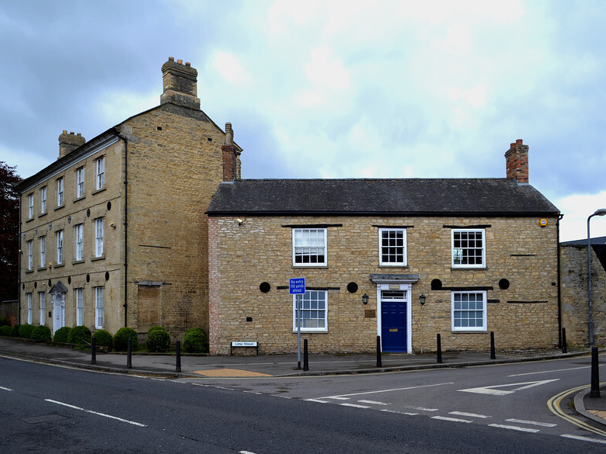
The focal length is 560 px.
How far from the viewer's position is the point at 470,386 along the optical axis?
1365cm

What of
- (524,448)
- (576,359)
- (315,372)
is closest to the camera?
(524,448)

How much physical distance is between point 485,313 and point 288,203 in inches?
369

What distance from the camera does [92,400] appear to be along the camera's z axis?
11.7 m

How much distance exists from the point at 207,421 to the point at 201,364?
406 inches

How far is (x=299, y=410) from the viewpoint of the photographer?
10.5 metres

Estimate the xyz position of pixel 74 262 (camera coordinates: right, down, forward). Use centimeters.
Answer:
(-1233, 193, 2991)

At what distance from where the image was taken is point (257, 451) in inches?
293

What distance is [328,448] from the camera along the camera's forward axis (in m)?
7.58

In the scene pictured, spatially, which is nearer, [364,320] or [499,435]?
[499,435]

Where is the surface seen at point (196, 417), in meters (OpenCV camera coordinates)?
(-1.88, 3.38, 9.82)

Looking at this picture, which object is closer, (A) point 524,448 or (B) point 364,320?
(A) point 524,448

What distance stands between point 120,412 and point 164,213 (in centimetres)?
1825

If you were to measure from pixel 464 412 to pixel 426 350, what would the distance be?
12.8m

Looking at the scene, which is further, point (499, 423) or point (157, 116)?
point (157, 116)

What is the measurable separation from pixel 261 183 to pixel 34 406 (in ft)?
51.7

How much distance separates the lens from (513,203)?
23841mm

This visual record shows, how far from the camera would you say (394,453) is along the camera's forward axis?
734 cm

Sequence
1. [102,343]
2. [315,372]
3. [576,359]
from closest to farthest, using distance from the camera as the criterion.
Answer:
[315,372]
[576,359]
[102,343]

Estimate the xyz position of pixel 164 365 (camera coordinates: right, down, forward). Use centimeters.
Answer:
(-482, 480, 1925)

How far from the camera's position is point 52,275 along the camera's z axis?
32.8 metres

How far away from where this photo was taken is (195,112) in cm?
2943

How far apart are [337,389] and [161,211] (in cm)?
1675
